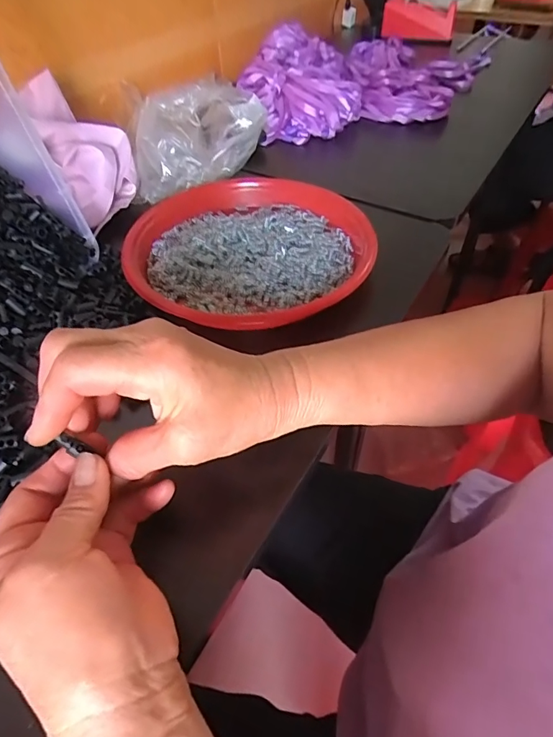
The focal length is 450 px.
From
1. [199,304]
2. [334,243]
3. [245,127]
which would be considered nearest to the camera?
[199,304]

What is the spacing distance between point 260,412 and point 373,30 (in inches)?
45.07

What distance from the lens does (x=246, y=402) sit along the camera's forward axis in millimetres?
237

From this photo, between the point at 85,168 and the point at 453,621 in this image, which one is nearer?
the point at 453,621

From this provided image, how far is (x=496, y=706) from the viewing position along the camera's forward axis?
0.20m

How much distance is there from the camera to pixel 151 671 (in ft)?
0.62

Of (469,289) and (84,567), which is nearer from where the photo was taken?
(84,567)

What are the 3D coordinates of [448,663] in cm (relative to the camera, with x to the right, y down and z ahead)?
(9.4, 16.1, 24.5)

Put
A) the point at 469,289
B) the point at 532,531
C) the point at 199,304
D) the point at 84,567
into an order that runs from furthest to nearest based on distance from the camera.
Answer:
the point at 469,289 → the point at 199,304 → the point at 532,531 → the point at 84,567

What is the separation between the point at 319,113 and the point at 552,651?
0.66 m

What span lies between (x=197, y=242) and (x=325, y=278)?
0.13m

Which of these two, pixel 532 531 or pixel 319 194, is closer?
pixel 532 531

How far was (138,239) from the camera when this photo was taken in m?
0.43

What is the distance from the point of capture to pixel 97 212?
1.602 ft

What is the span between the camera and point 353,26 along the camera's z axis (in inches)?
42.04

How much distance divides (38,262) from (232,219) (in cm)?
19.3

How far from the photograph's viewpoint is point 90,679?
0.17 meters

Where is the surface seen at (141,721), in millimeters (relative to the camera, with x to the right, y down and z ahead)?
(-53, 138, 176)

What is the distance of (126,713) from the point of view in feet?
0.57

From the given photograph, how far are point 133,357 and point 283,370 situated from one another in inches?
3.42

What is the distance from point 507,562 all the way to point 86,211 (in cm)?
49.1

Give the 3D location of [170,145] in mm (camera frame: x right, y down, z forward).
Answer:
(-112, -237, 477)

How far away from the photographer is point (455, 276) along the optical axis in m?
1.85
